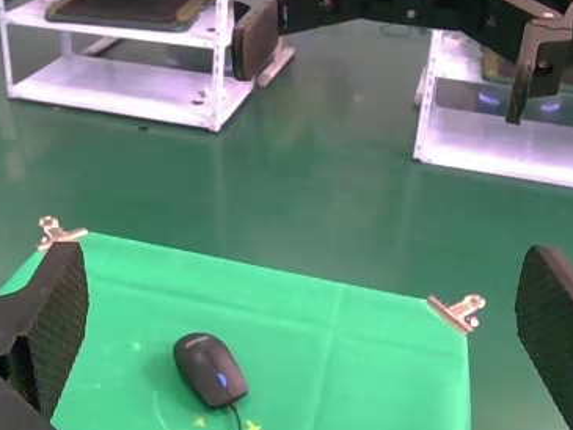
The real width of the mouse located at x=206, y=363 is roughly 5.7 centimetres.
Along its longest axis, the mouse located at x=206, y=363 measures 9.2 centimetres.
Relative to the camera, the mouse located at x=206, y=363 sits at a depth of 73.3 centimetres.
